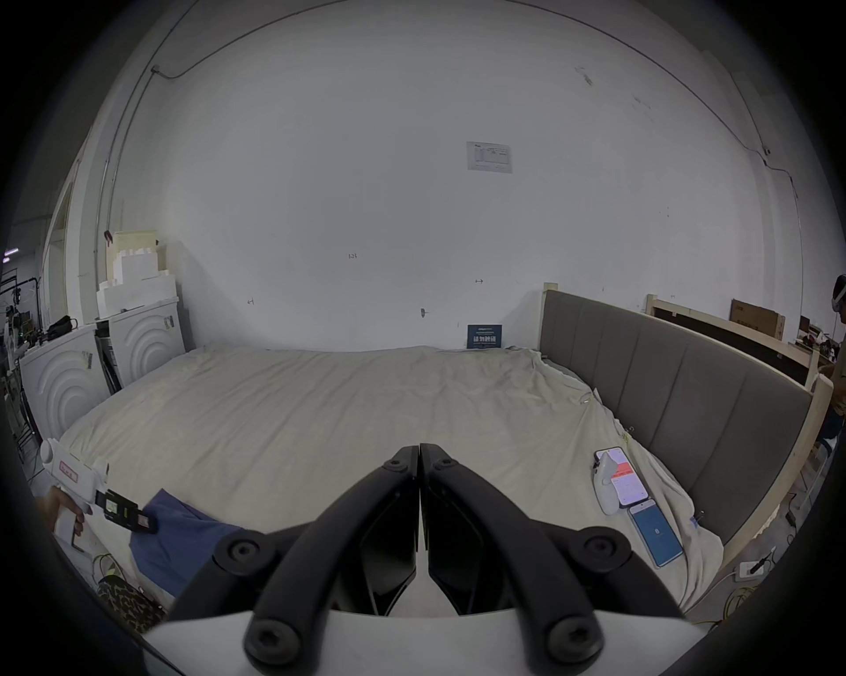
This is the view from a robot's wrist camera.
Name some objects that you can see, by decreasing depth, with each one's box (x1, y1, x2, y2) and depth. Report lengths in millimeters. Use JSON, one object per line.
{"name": "dark blue sign", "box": [467, 325, 502, 349], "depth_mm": 1246}
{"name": "white paper notice", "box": [467, 142, 512, 173], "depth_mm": 991}

